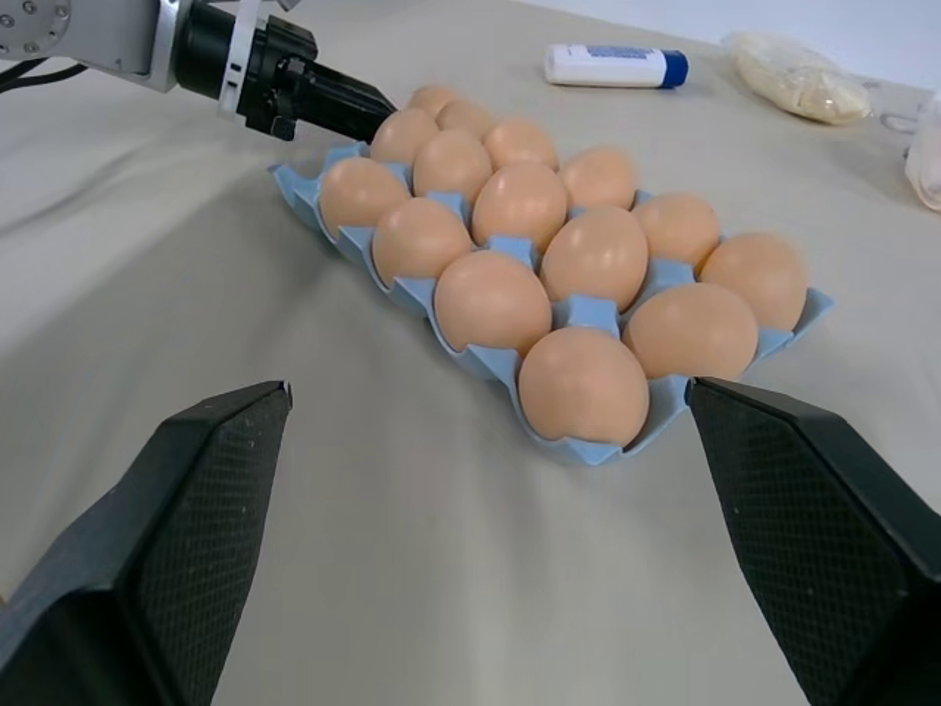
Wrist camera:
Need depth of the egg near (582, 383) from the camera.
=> It's about 18.6 cm away.
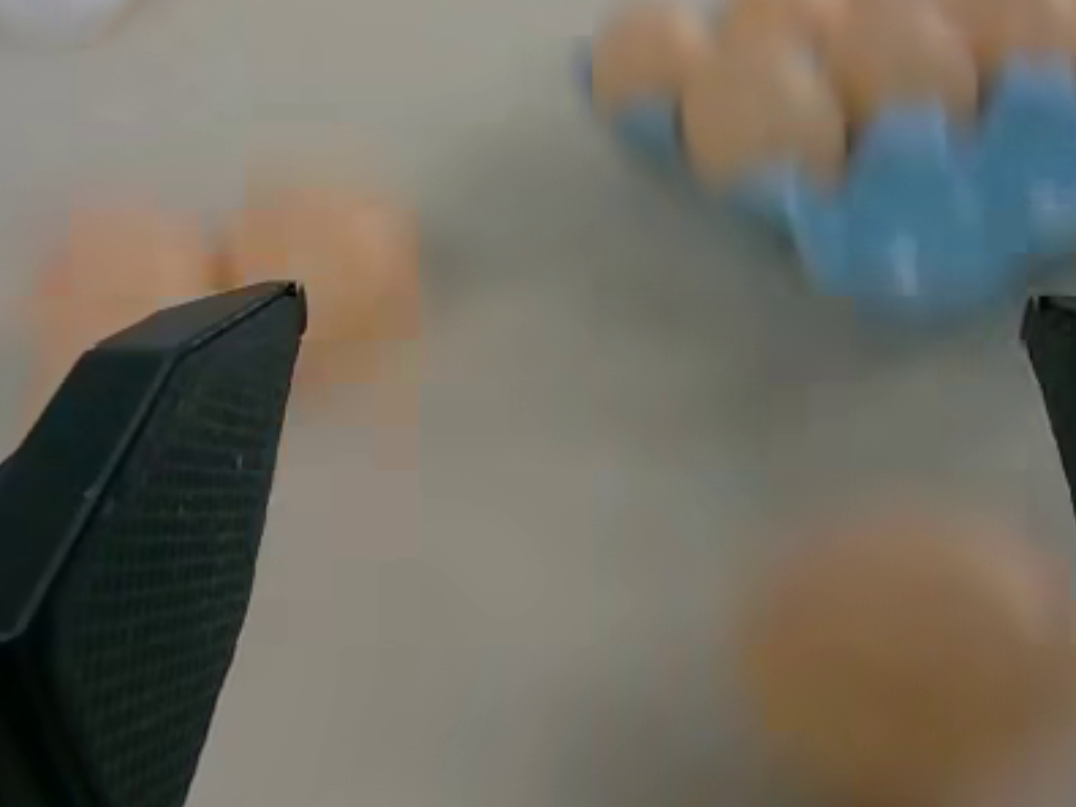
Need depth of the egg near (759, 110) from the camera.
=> It's about 25.4 cm away.
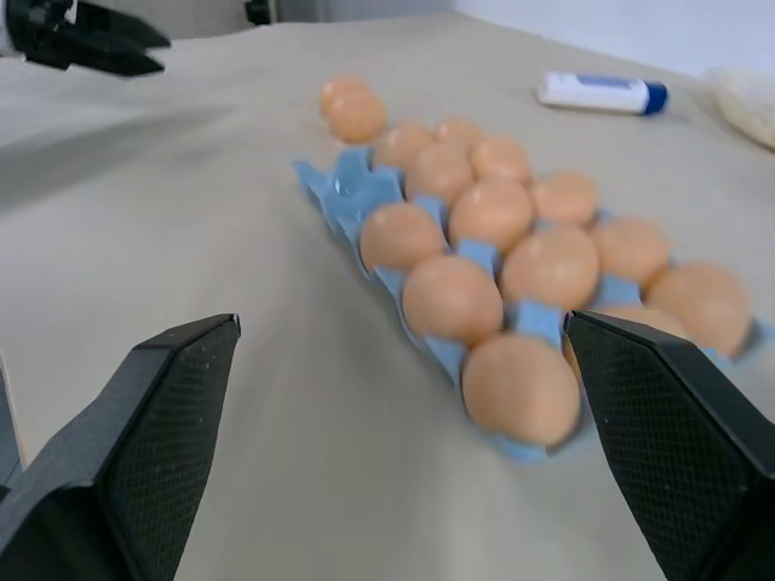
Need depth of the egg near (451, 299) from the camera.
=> It's about 20.1 cm away.
